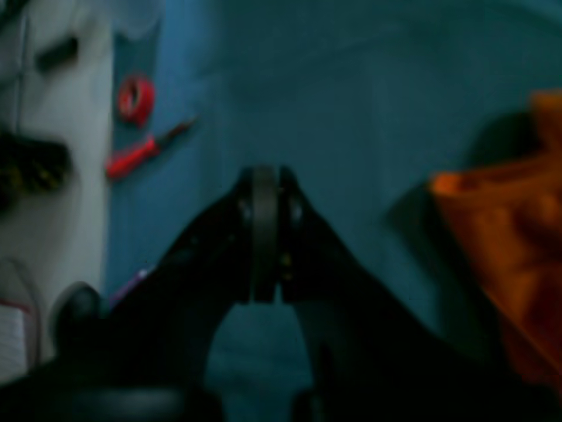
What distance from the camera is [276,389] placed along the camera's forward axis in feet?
0.78

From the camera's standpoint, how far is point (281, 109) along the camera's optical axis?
0.814 ft

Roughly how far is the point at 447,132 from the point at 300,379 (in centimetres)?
18.8

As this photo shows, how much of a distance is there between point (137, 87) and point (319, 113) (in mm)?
222

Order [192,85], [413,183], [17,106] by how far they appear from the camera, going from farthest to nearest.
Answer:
[17,106] → [192,85] → [413,183]

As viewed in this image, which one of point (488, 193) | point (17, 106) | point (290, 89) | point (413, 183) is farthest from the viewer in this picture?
point (17, 106)

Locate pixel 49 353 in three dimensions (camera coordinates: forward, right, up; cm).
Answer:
(42.8, -32.7, -20.1)

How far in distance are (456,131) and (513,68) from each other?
0.04 meters

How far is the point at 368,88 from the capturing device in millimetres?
211

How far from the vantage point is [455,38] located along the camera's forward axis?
185mm

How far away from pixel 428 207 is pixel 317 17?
15.8 centimetres

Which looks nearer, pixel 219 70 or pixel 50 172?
pixel 219 70

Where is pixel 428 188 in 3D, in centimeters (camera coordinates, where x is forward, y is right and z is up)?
(18.9, 8.6, 1.3)

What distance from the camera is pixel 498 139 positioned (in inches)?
6.76

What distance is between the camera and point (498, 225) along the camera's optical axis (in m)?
0.16

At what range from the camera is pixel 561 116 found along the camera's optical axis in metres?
0.14

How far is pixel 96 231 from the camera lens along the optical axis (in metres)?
0.38

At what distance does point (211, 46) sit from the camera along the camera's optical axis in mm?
295

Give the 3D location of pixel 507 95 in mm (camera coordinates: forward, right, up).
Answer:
(171, 117, 60)

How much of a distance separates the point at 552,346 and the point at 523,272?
34 mm

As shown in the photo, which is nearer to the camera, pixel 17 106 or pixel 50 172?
pixel 50 172

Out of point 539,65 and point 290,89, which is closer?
point 539,65

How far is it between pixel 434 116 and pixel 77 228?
43.2 cm
